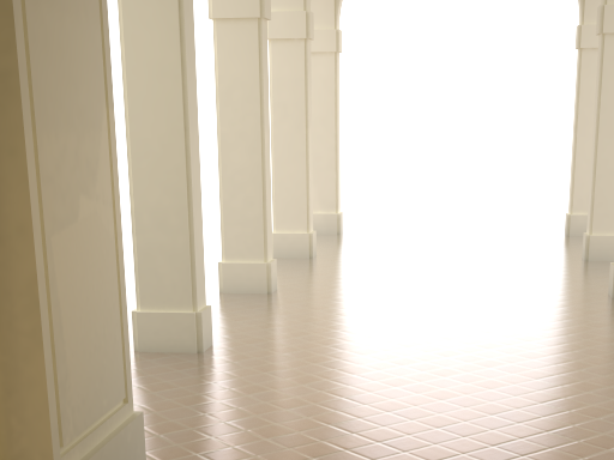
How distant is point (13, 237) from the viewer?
5578mm

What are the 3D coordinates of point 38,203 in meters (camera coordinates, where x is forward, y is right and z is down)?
(5.70, -1.41, -0.13)

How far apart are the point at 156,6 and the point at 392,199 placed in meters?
21.4

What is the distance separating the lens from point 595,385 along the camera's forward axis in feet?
30.7

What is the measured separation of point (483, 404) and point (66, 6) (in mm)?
4662

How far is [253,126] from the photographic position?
1450cm

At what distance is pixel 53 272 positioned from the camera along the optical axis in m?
5.80

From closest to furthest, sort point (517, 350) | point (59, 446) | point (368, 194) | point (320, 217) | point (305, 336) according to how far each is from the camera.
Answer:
1. point (59, 446)
2. point (517, 350)
3. point (305, 336)
4. point (320, 217)
5. point (368, 194)

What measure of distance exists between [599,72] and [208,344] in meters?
9.30

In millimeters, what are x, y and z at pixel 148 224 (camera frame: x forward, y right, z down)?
(10874, -1604, -39)

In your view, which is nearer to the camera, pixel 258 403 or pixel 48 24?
pixel 48 24

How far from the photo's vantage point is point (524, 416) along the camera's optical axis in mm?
8366

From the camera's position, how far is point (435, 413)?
8.48 m

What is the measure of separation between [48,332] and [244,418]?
9.88 ft

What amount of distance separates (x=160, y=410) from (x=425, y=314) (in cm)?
506

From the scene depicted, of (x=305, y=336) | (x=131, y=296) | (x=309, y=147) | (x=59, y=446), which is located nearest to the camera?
(x=59, y=446)

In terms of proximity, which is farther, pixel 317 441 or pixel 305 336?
pixel 305 336

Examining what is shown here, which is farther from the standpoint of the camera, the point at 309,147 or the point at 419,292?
the point at 309,147

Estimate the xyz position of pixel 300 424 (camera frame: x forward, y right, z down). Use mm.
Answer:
(8211, -54, 1528)

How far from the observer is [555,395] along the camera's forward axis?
899cm

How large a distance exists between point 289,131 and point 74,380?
41.2ft

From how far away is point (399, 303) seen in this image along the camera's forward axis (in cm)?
1376

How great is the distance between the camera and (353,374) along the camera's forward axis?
9882 millimetres
